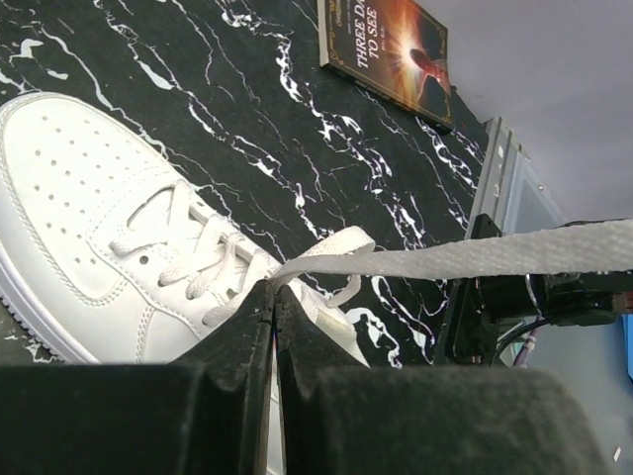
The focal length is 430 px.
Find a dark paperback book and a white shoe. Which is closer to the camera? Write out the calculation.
Dark paperback book: at (382, 37), depth ≈ 46.8 cm
White shoe: at (117, 262), depth ≈ 18.6 cm
Comparison: 18.6 < 46.8
Closer to the camera: white shoe
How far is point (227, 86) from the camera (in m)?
0.333
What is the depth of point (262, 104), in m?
0.350
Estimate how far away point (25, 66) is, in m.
0.244
